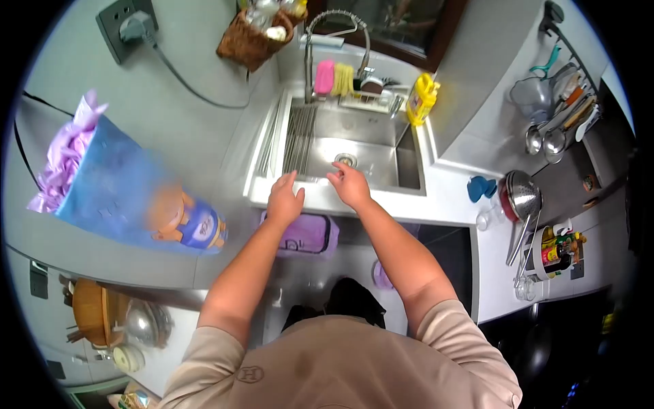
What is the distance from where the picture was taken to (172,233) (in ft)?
0.629

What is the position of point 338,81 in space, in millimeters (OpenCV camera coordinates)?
(58, -449, 684)

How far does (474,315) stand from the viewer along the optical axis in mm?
556

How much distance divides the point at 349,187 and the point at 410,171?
49.1 centimetres

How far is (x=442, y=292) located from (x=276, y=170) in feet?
2.012

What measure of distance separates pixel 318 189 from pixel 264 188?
185 mm

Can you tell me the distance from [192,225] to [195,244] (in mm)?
34

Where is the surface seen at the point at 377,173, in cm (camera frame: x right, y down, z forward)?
(30.3, -16.1, 114.1)

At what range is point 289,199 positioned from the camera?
0.456 metres

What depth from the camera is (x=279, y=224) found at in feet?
1.372

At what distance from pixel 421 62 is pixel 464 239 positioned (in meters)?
0.783

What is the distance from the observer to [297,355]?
0.707 ft

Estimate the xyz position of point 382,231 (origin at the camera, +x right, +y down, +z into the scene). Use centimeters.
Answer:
(10.9, 5.4, 37.7)

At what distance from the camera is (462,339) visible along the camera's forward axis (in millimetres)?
177

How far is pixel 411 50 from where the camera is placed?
66.1cm

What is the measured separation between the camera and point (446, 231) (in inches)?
37.11

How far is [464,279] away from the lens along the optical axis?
2.240ft
